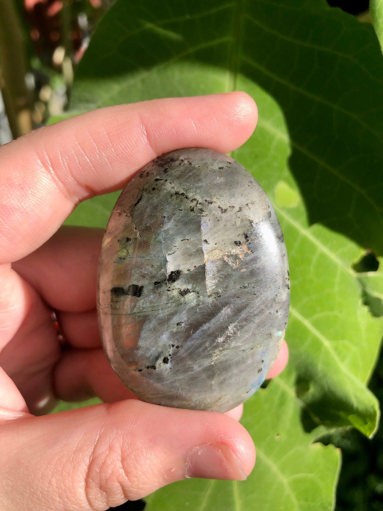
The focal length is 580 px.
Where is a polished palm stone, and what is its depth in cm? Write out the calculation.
Pixel: (193, 283)
Edges: (191, 407), (195, 148)
Size in pixels = √((195 − 191)² + (407 − 148)²) = 259 px
Actual size ≈ 6.6 cm
Distance from the camera = focal length × actual size ÷ size in pixels = 580 × 6.6 ÷ 259 = 14.8 cm
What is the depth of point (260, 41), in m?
0.17
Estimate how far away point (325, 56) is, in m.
0.17
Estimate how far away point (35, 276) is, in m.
0.19
